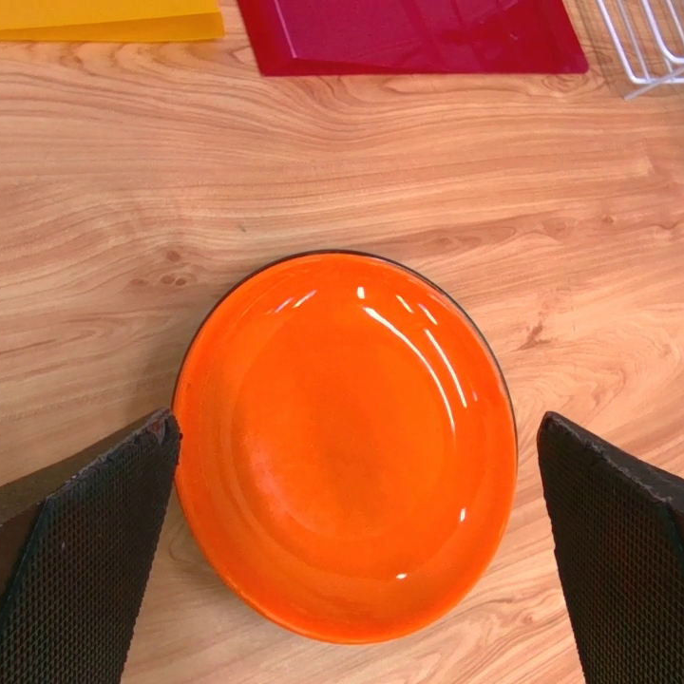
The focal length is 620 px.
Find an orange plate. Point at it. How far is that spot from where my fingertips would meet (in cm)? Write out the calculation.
Where the fingertips would meet: pixel (356, 426), depth ≈ 14.9 cm
Orange plate: pixel (344, 402), depth ≈ 26.0 cm
Ahead = object depth - fingertip depth = 26.0 - 14.9 = 11.1 cm
Right of the fingertips ≈ -0.5 cm
Down from the fingertips ≈ 0.4 cm
Total distance = √(ahead² + right² + down²) = √(11.1² + (-0.5)² + 0.4²) = 11.1 cm
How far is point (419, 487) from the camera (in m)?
0.266
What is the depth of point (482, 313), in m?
0.326
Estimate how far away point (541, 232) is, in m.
0.362
